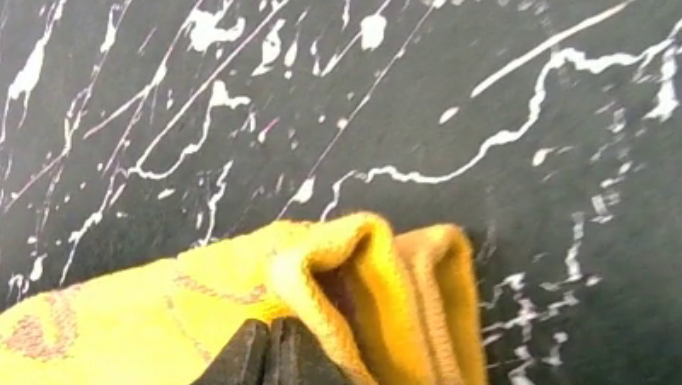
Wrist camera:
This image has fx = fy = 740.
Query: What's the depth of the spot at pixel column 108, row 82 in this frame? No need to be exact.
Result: 22 centimetres
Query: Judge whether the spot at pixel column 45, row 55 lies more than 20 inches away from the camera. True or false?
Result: False
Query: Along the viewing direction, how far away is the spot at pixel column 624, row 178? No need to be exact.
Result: 12 centimetres
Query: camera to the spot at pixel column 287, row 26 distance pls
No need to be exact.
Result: 17 centimetres
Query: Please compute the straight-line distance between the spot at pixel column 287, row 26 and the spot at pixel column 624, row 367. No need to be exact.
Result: 10 centimetres
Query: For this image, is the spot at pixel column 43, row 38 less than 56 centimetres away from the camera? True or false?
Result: True
